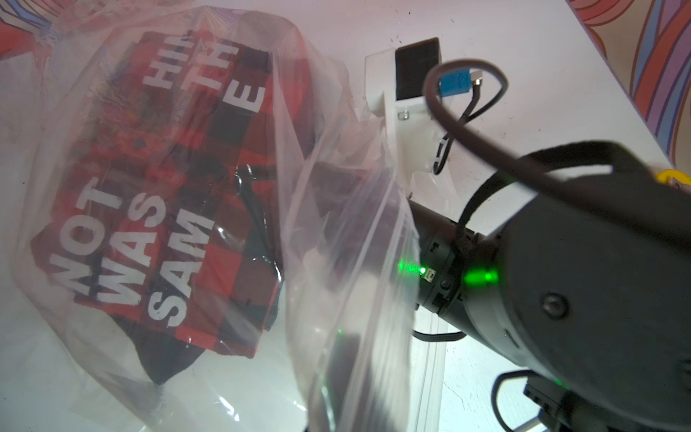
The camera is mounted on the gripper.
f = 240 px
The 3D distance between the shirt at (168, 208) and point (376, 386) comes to 22.9 centimeters.
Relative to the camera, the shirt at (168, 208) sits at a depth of 21.9 centimeters.
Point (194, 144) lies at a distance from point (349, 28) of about 30.1 centimeters.
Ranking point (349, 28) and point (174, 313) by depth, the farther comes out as point (349, 28).
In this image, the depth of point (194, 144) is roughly 23.3 centimeters.
